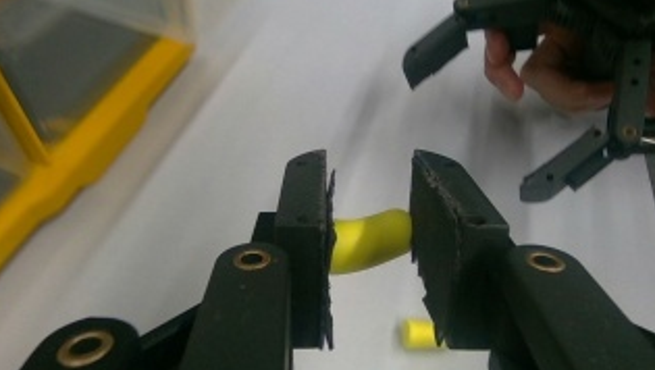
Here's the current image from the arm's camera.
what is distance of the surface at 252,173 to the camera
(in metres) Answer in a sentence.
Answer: From the viewpoint of this photo, the surface at 252,173 is 0.258 metres away.
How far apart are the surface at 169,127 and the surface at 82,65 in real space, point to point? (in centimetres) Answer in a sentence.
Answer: Measured point to point, the surface at 169,127 and the surface at 82,65 are 6.1 centimetres apart.
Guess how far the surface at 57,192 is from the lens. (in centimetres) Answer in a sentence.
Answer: The distance between the lens and the surface at 57,192 is 21.6 centimetres.
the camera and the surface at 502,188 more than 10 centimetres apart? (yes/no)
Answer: yes
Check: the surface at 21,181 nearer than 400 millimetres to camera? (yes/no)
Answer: yes
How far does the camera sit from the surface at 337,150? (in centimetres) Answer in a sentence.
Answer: The surface at 337,150 appears at a camera distance of 27.4 centimetres.
